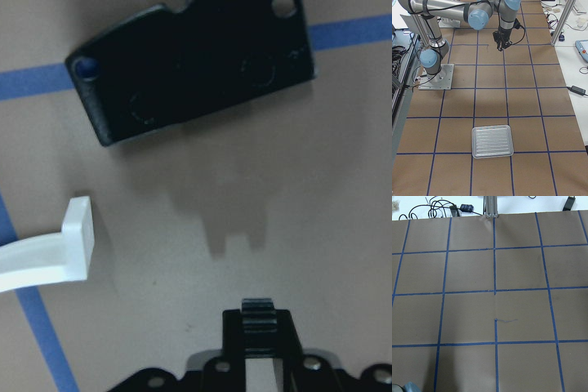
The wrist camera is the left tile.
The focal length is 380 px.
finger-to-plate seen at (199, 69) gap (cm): 10.9
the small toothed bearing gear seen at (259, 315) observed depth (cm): 14.8
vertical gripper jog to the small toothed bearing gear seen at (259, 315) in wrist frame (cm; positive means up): 1.2
